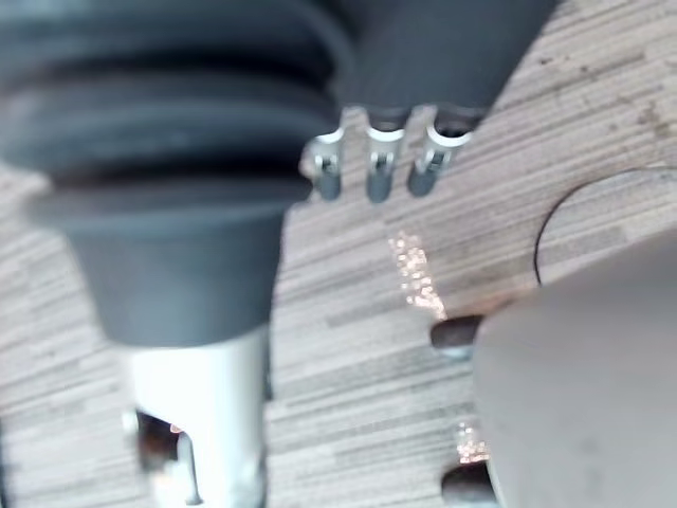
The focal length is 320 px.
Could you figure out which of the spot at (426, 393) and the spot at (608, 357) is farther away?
The spot at (426, 393)
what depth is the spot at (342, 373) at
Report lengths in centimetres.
Approx. 56.5 centimetres
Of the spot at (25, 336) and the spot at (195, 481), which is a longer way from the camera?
The spot at (25, 336)
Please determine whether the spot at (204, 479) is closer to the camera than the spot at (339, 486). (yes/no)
Yes
